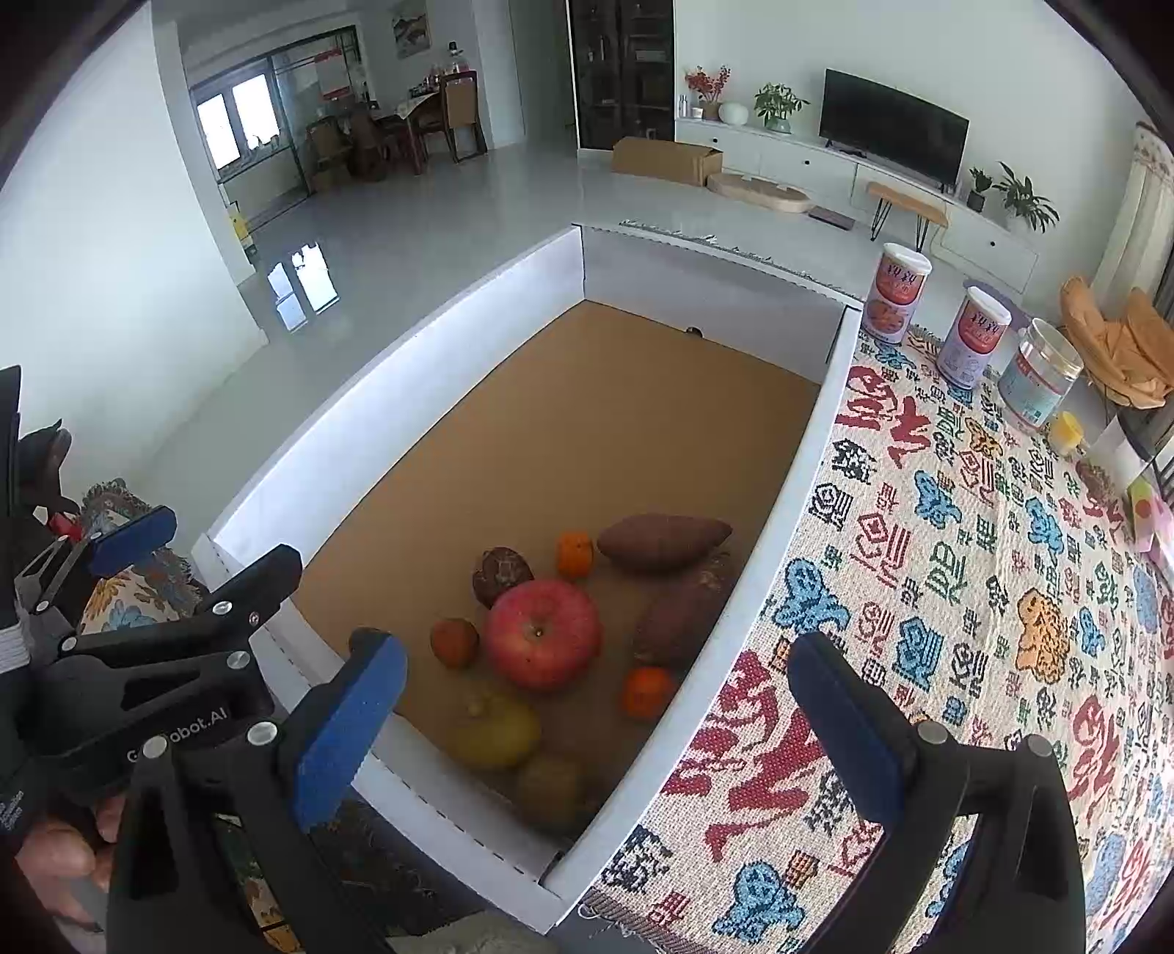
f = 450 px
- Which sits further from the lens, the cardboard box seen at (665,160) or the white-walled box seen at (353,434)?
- The cardboard box
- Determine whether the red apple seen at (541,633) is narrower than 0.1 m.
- Yes
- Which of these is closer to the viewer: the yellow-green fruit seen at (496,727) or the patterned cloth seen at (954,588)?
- The yellow-green fruit
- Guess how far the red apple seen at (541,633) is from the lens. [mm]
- About 243 mm
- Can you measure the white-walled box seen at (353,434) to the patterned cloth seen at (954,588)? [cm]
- About 50.1 cm
